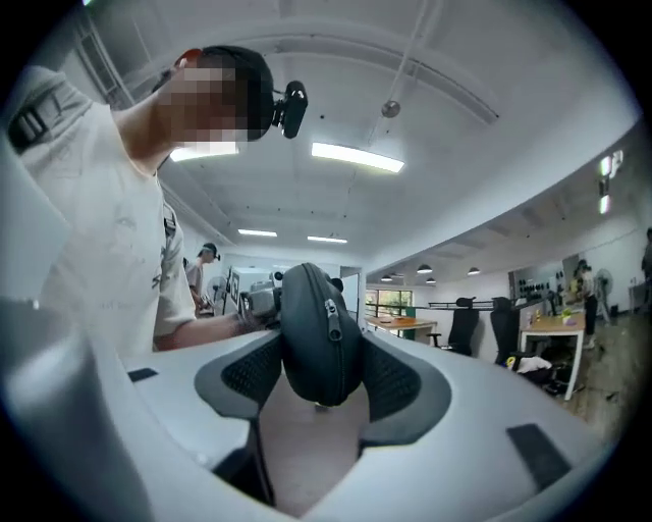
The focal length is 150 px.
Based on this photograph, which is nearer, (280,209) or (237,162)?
(237,162)

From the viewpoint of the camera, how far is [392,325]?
2.167 m

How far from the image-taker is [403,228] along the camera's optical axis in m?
3.625

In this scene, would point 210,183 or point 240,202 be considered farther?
point 240,202

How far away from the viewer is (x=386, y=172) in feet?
9.528

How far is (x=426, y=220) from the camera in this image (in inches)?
110.46

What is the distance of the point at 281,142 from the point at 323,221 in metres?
3.144

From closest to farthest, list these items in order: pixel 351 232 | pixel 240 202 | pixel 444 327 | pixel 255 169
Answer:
1. pixel 444 327
2. pixel 255 169
3. pixel 240 202
4. pixel 351 232

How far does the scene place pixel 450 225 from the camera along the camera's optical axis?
2.169 meters

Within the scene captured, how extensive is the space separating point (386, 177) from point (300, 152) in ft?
6.333

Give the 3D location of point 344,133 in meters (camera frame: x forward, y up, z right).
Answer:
(2.127, 2.070, 0.353)

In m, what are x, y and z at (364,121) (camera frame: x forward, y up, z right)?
(1.867, 2.093, 0.625)

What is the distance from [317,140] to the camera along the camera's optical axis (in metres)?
2.328

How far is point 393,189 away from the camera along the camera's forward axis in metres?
3.383

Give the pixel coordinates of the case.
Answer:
(318, 327)

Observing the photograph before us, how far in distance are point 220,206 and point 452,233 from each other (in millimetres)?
6260

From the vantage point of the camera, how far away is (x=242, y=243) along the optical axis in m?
5.617

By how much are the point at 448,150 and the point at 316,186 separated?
9.600 ft
